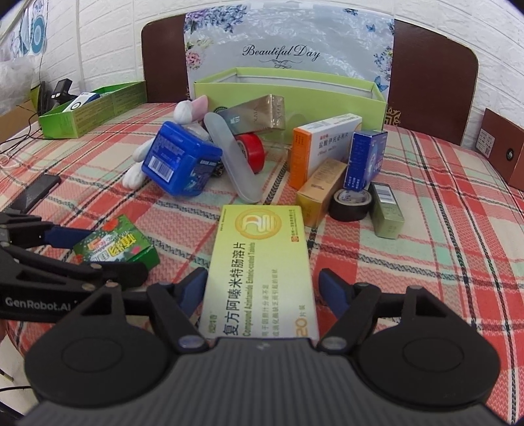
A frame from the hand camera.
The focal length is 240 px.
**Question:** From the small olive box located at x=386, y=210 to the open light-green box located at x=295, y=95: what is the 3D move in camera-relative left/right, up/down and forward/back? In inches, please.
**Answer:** 2.7 inches to the left, 5.9 inches up, 3.5 inches forward

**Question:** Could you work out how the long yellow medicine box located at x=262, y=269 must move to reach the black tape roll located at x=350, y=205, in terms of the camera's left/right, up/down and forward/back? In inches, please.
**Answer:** 3.2 inches to the right, 1.7 inches up, 2.3 inches forward

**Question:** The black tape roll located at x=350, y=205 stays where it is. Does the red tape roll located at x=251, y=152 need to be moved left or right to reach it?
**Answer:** Right

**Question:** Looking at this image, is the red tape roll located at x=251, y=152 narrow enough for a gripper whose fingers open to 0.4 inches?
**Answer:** No

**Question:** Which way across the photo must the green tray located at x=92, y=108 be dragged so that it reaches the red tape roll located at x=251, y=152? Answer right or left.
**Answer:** Right

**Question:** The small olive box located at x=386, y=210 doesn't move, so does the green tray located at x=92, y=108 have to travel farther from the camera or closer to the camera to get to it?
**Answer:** Closer

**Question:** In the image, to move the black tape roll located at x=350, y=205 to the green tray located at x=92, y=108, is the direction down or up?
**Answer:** Up

